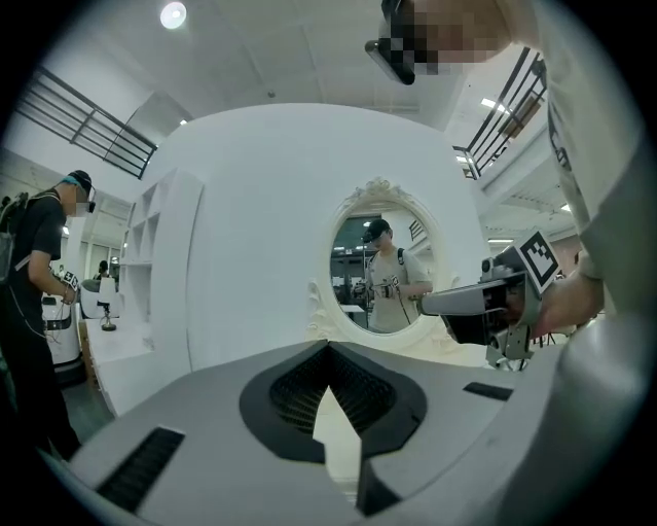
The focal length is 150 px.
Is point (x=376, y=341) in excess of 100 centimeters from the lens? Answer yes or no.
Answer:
No.
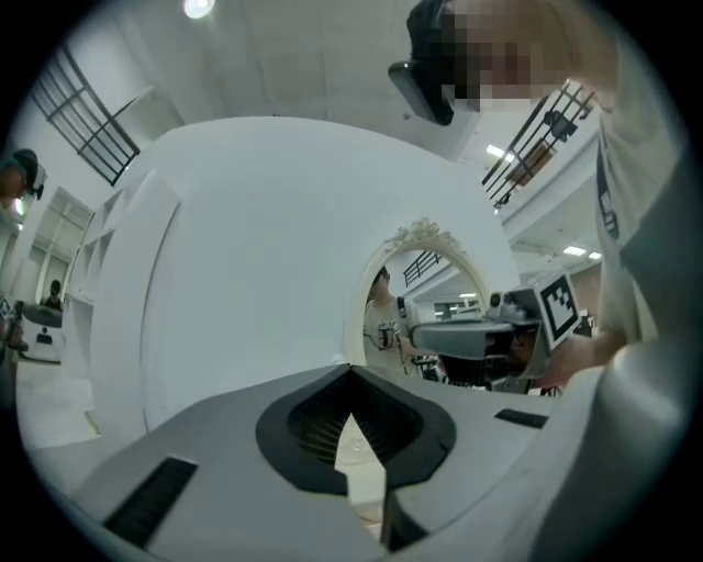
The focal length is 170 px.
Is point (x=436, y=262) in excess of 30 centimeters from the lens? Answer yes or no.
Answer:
Yes.
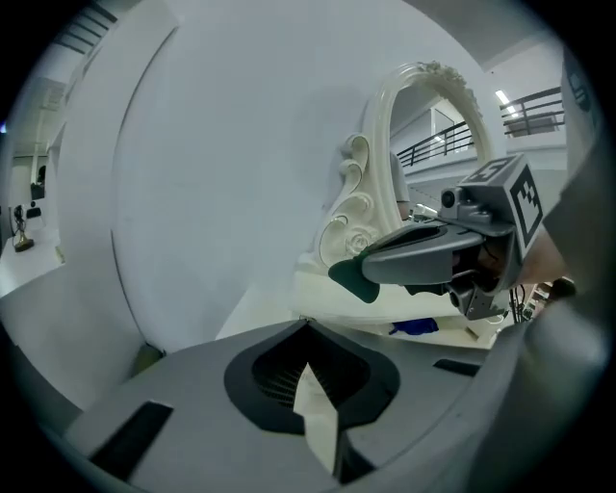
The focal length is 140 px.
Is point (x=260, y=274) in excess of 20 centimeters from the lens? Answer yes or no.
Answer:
Yes.
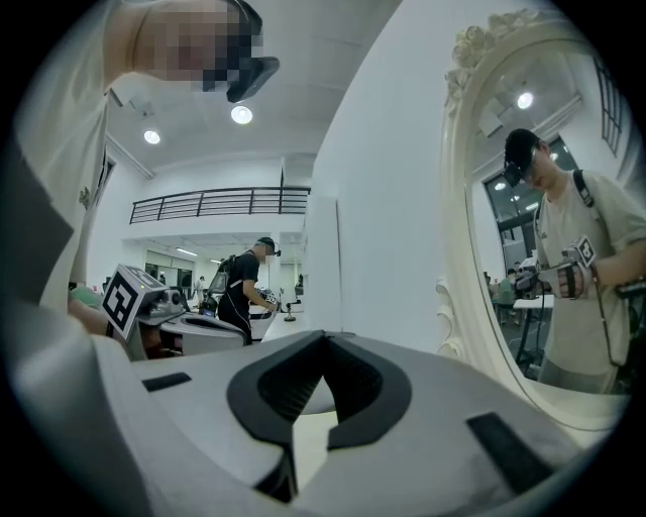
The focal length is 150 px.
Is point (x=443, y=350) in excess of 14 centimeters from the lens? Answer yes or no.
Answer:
Yes.
